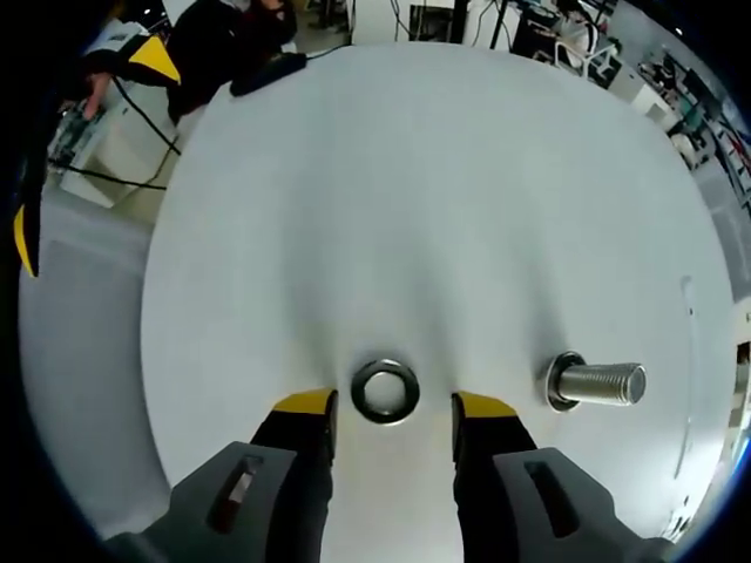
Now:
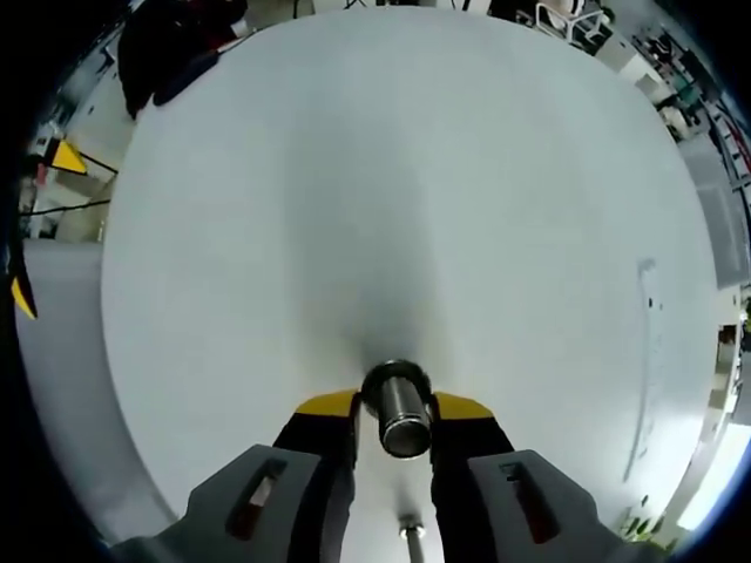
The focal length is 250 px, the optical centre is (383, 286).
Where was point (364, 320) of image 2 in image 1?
[526, 323]
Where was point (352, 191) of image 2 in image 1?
[501, 204]
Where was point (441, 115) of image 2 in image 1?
[546, 151]
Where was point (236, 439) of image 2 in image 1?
[355, 475]
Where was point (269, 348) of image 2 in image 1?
[429, 356]
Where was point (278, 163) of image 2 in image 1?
[422, 166]
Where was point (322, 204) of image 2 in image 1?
[477, 211]
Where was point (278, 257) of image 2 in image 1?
[440, 256]
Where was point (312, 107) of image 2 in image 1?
[440, 122]
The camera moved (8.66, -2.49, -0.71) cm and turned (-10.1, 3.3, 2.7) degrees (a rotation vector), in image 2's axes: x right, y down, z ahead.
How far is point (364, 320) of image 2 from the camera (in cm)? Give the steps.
Match in image 1: (526, 323)
Lens distortion: too large to triangulate
Depth ≈ 14.0 cm
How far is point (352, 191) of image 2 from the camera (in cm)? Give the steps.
Match in image 1: (501, 204)
Lens distortion: too large to triangulate
Depth ≈ 14.7 cm
